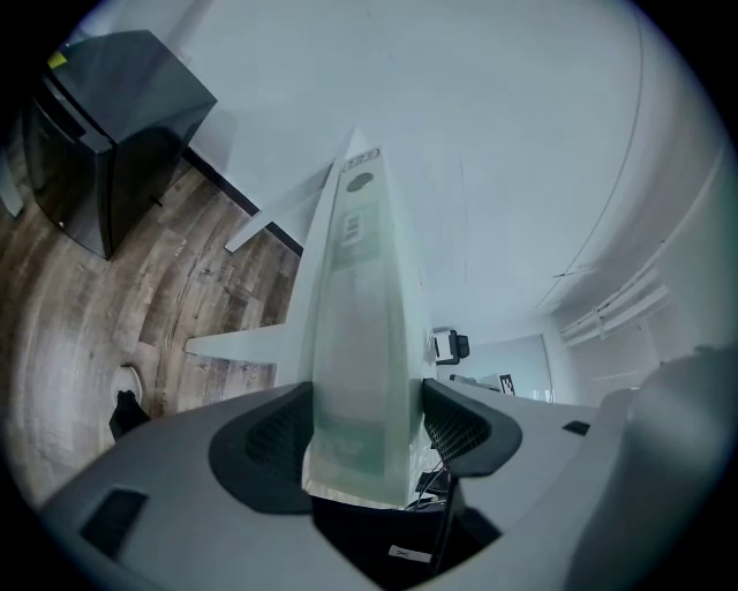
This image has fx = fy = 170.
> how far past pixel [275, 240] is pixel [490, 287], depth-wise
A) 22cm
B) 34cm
B) 34cm
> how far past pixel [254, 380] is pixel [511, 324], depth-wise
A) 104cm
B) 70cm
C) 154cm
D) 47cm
C) 154cm
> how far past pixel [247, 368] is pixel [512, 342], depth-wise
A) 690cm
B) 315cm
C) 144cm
C) 144cm
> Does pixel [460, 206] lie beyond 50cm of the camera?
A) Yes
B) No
A) Yes
